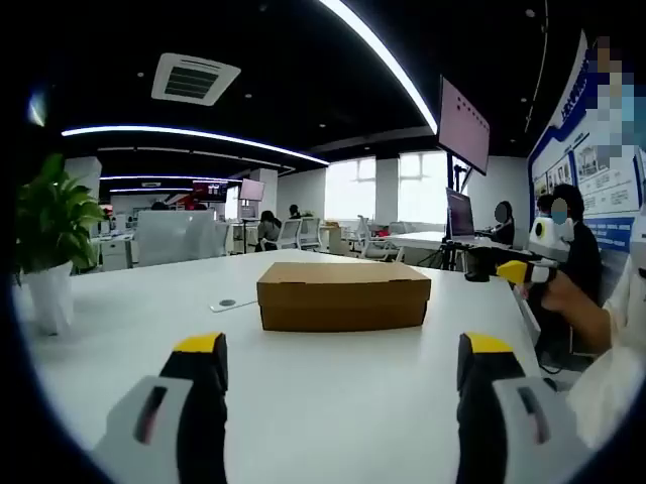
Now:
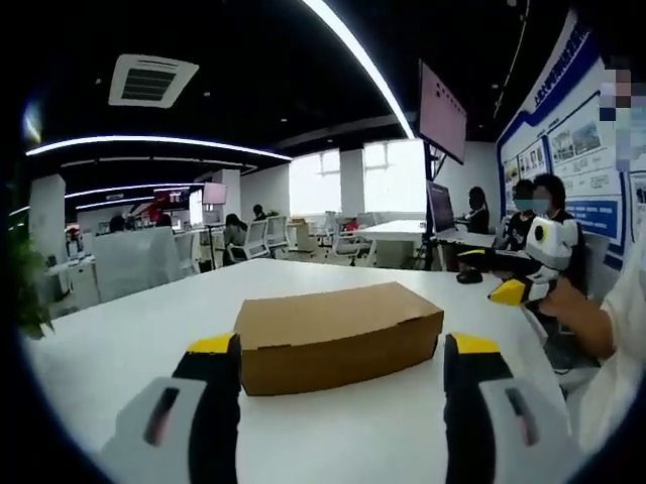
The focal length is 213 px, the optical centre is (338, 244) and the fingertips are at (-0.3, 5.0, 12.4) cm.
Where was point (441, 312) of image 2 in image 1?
[428, 280]
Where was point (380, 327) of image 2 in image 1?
[374, 281]
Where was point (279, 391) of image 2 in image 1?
[290, 328]
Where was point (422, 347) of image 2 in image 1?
[413, 309]
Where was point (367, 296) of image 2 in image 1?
[373, 267]
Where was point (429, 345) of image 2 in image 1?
[419, 308]
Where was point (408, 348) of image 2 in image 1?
[401, 307]
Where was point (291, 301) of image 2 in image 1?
[309, 264]
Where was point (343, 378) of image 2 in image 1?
[347, 326]
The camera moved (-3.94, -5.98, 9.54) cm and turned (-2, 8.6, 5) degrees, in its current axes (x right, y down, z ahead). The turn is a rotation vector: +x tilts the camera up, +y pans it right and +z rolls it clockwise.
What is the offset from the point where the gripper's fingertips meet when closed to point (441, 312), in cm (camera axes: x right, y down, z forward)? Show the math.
Match in image 1: (428, 280)
Lens distortion: too large to triangulate
Depth ≈ 27.0 cm
Right of the camera ≈ 14.8 cm
Down from the camera ≈ 9.7 cm
Offset = (right, down, depth) - fingertips = (14.8, 9.7, 27.0) - (-0.3, 5.0, 12.4) = (15.1, 4.7, 14.6) cm
Would the fingertips close on that exact spot? no
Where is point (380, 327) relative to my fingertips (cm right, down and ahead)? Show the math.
Match in image 1: (374, 281)
Lens distortion: too large to triangulate
Depth ≈ 25.3 cm
Right of the camera ≈ 5.3 cm
Down from the camera ≈ 10.5 cm
Offset = (right, down, depth) - fingertips = (5.3, 10.5, 25.3) - (-0.3, 5.0, 12.4) = (5.6, 5.5, 12.9) cm
Would the fingertips close on that exact spot? no
